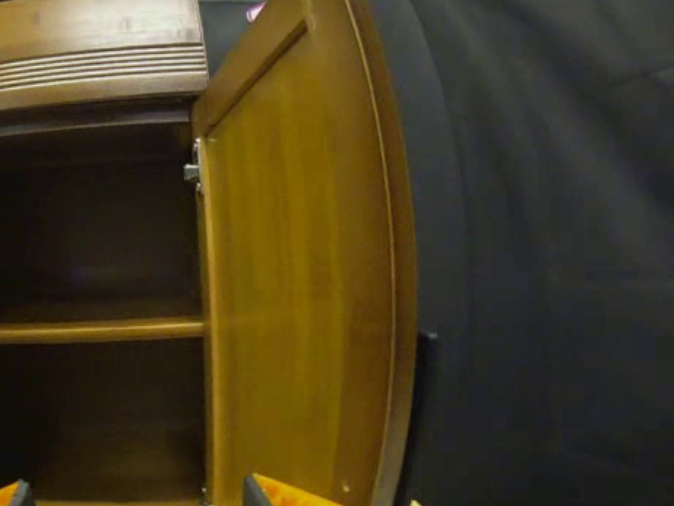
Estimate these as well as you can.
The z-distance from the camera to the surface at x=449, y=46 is 117.2 cm.
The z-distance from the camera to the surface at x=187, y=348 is 78.4 cm.
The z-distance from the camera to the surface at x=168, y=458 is 63.1 cm.
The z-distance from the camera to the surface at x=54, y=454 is 58.6 cm.
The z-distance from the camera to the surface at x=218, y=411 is 38.1 cm.
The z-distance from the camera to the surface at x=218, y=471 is 38.8 cm.
